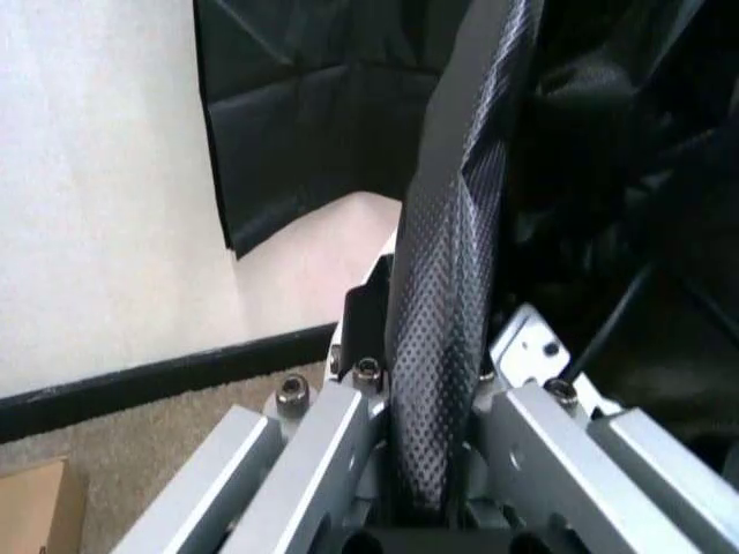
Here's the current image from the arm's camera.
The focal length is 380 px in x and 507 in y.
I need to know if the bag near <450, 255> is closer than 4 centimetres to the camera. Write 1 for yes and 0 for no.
0
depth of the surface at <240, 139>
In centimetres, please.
Roughly 31.8 centimetres from the viewpoint.
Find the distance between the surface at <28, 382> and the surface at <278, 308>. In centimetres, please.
Estimated: 28.7 centimetres.
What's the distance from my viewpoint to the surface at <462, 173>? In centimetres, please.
Around 8.8 centimetres.
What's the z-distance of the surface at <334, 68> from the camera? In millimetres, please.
About 358 millimetres.
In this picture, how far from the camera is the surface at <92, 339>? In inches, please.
Looks like 16.7 inches.
